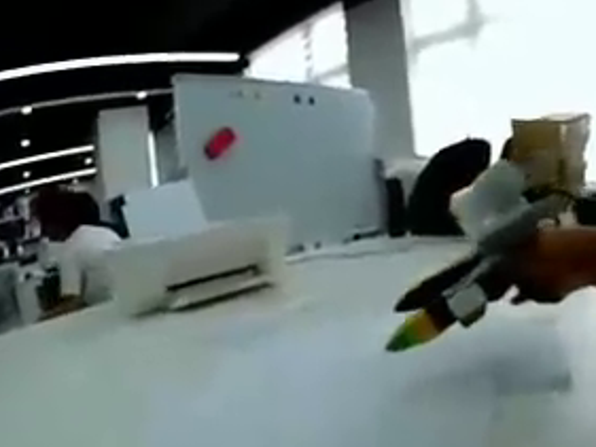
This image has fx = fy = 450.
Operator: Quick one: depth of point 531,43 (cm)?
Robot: 240cm
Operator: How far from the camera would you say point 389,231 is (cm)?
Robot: 163cm
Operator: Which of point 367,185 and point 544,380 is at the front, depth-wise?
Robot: point 544,380
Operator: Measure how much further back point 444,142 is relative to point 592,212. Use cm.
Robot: 161cm
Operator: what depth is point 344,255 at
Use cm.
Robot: 126cm
